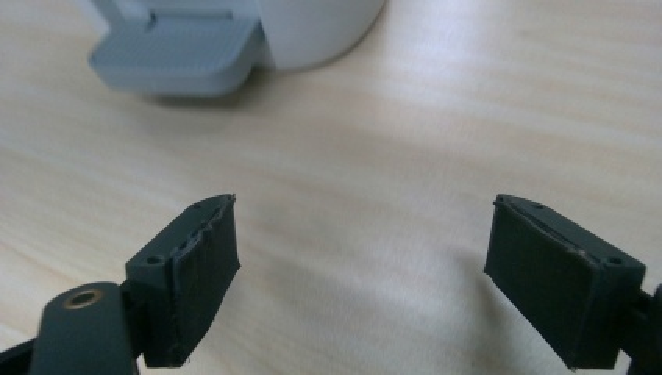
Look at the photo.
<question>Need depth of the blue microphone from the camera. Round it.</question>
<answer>The camera can't see the blue microphone from here.</answer>
